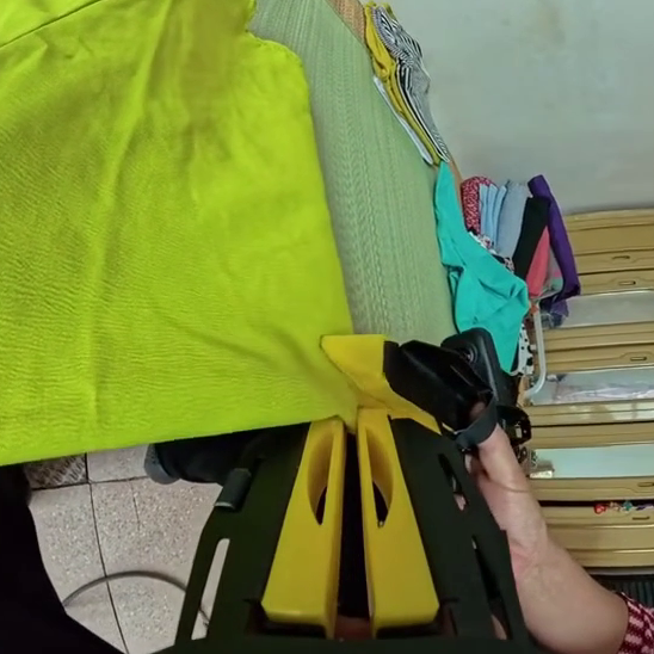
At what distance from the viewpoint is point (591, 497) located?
1.224m

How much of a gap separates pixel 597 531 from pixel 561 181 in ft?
6.086

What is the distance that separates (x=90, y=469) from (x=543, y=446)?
2.025 metres

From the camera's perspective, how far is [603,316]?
4.877 ft

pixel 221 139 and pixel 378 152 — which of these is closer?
pixel 221 139

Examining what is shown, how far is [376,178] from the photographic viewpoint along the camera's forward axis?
545mm

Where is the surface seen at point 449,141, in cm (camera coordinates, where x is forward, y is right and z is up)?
(135.6, 51.0, 85.4)

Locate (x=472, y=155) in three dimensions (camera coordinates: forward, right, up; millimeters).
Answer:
(1424, 644, 840)

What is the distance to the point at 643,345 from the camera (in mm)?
1292

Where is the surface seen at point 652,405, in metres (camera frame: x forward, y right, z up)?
(1.221, 1.728, -0.278)

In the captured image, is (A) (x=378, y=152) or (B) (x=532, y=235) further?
(B) (x=532, y=235)

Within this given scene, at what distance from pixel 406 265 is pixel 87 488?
2.617ft

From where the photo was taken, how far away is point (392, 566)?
58mm

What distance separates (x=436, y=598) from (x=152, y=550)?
0.881 m

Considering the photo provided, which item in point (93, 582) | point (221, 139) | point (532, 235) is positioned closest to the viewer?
point (221, 139)

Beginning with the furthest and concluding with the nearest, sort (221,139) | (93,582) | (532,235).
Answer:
(532,235), (93,582), (221,139)

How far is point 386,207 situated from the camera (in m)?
0.556

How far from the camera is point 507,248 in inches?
50.97

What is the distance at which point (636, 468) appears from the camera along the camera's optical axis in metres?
1.171

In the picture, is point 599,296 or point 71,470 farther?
point 599,296

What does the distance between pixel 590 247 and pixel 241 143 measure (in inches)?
80.67

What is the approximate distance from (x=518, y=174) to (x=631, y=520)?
1.865 metres

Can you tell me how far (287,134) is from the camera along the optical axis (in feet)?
0.794
